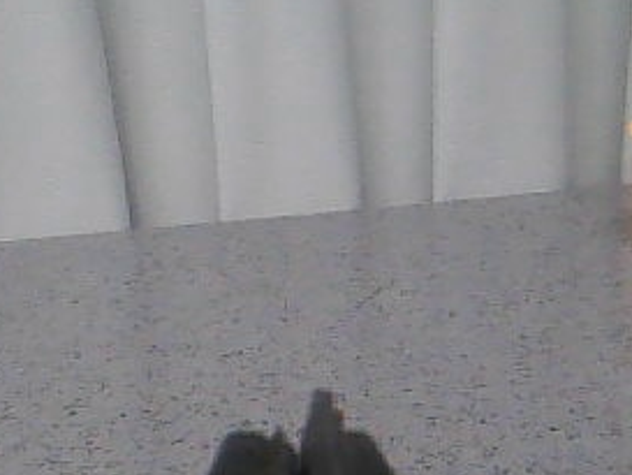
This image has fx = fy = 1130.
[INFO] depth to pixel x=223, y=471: 10.9 centimetres
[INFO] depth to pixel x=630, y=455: 43.7 centimetres
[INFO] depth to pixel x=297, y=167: 70.5 centimetres
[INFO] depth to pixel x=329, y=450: 11.2 centimetres
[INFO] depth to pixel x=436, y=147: 71.3 centimetres
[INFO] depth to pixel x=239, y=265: 64.4 centimetres
